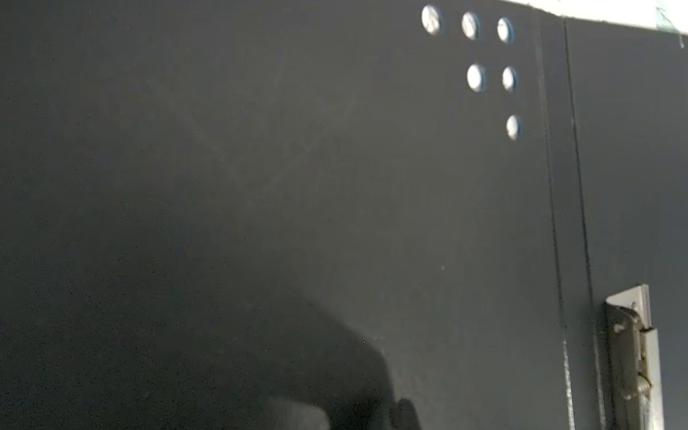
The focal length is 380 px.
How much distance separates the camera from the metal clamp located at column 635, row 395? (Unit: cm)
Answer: 13.4
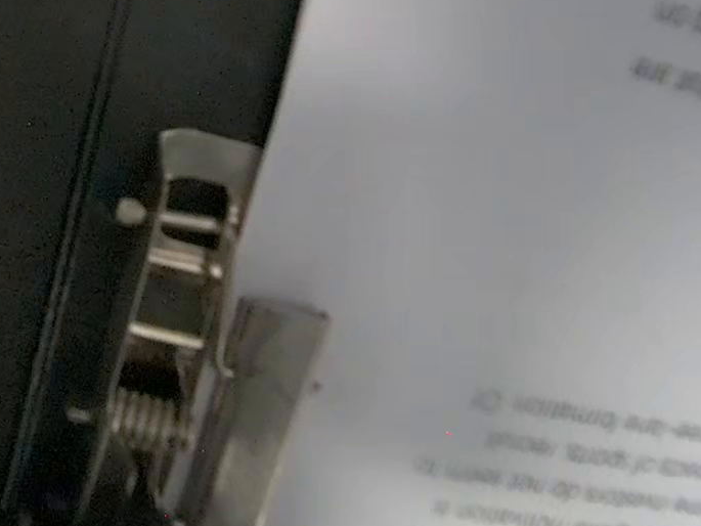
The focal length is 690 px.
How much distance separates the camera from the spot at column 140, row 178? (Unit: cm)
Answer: 8.0
